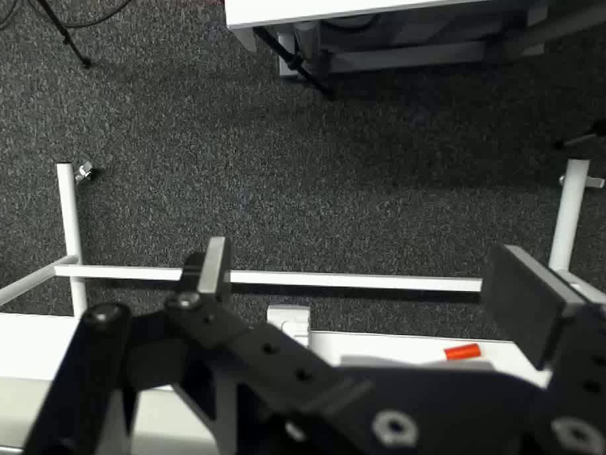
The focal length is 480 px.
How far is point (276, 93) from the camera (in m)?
1.192
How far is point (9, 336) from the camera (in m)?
0.725
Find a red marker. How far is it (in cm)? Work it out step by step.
Pixel: (462, 352)
Opposite edges: (444, 356), (480, 349)
Size in pixels = √((480 − 444)² + (356 − 349)²) = 37 px
True size ≈ 4.4 cm
Depth = focal length × true size / size in pixels = 480 × 4.4 / 37 = 57.1 cm
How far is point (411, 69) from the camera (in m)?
1.134
